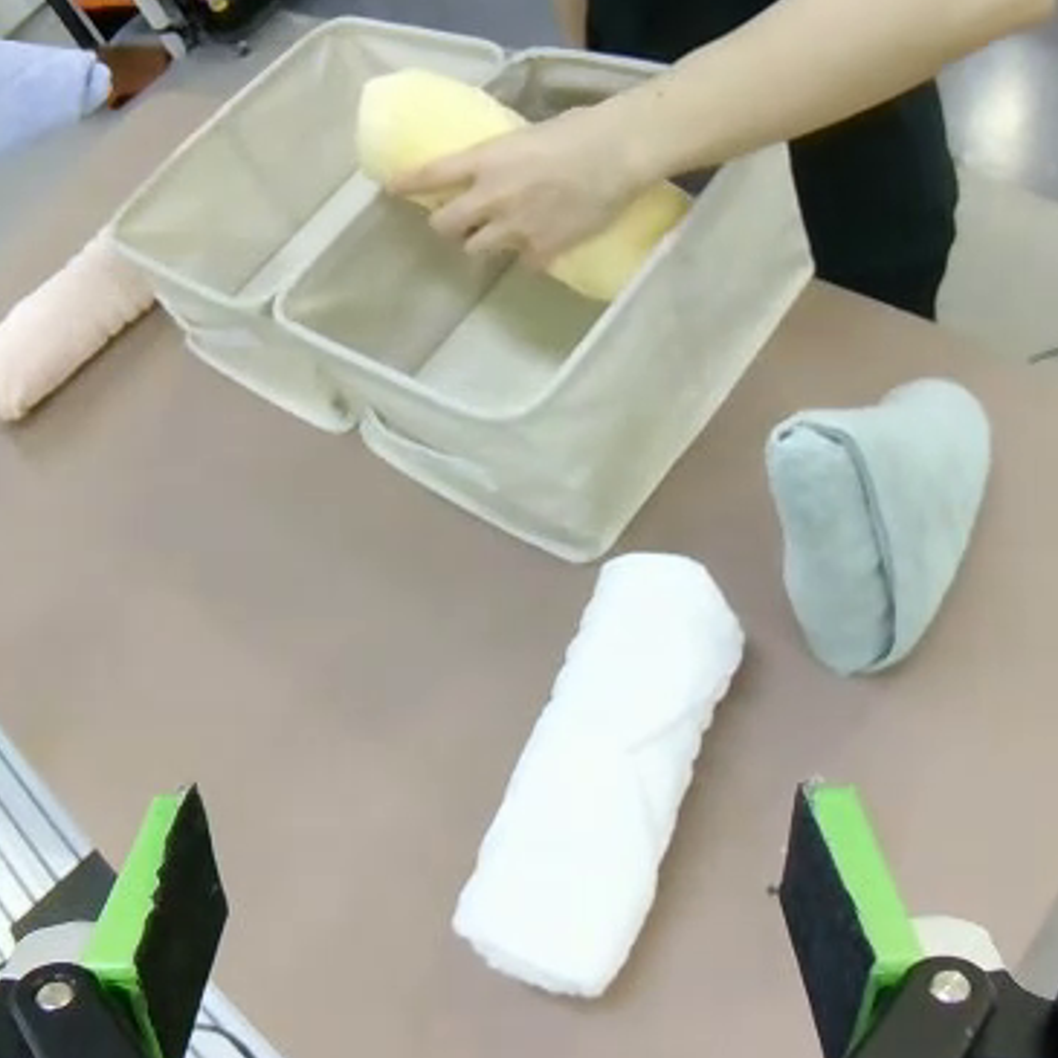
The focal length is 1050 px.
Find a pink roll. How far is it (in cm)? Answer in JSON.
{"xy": [68, 317], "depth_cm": 86.9}
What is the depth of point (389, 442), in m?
0.699
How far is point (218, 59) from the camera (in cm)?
298.3
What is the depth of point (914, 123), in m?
0.728
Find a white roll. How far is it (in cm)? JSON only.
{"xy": [557, 894], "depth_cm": 46.3}
